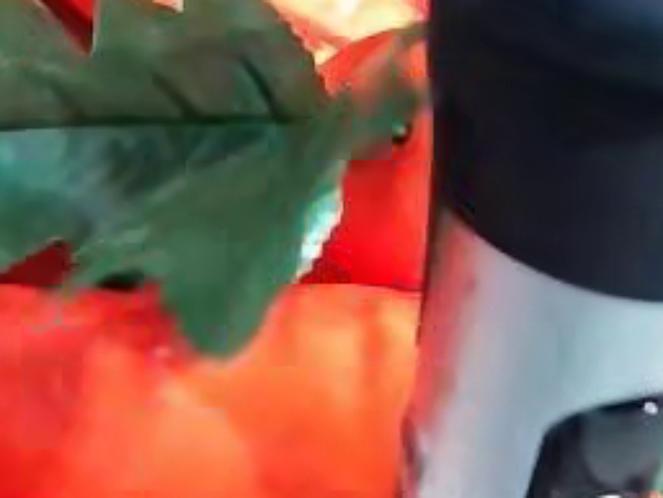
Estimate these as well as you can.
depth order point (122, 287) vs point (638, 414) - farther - Point (122, 287).
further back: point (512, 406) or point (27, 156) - Point (27, 156).
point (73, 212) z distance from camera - 10 cm.
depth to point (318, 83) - 10 cm.
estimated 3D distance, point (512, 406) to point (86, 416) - 4 cm.
